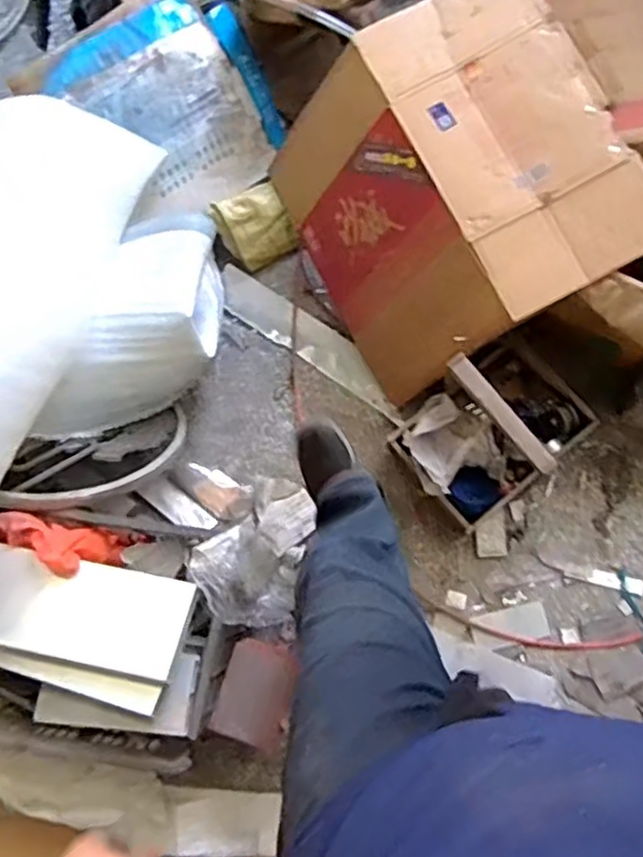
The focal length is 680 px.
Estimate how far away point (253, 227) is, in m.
1.484
